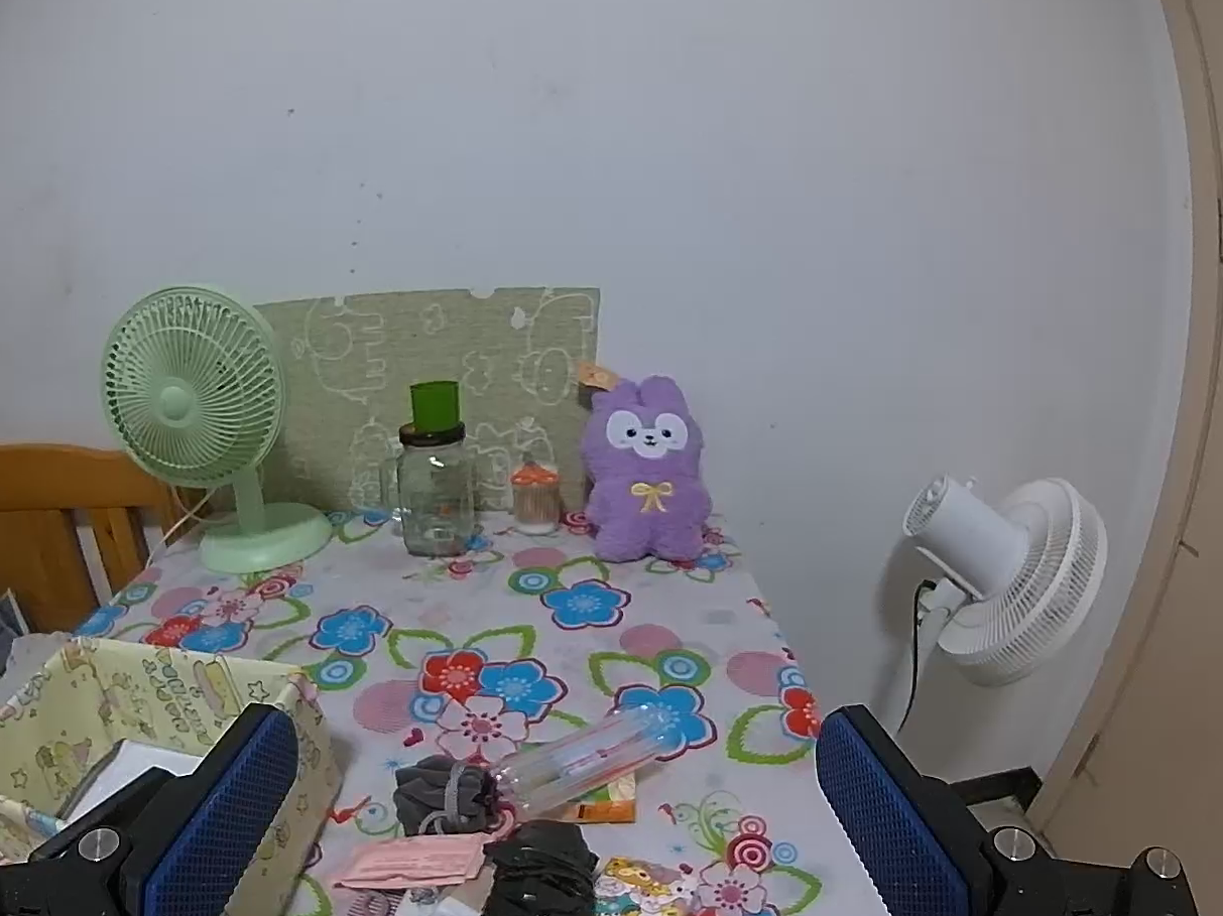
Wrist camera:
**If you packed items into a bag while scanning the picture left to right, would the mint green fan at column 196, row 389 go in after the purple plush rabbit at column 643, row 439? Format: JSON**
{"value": "no"}

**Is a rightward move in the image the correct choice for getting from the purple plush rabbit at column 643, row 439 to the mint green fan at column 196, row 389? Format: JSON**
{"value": "no"}

